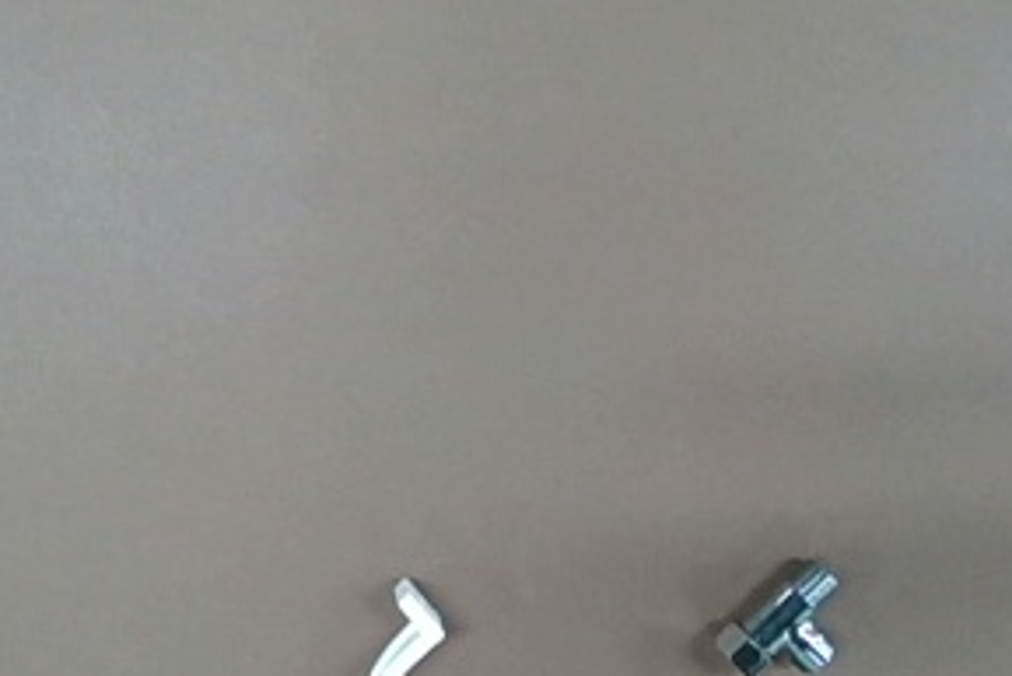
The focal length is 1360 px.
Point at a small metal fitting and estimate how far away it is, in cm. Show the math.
Position in the image: (775, 628)
Edges: (744, 671), (842, 582)
Span in pixels = sqrt((842 - 744)^2 + (671 - 582)^2) = 132 px
Actual span: about 5.9 cm
Distance = focal length * actual span / span in pixels = 1360 * 5.9 / 132 = 60.8 cm
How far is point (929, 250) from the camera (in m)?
0.598
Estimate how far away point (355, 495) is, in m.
0.604
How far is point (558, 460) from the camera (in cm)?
60.5
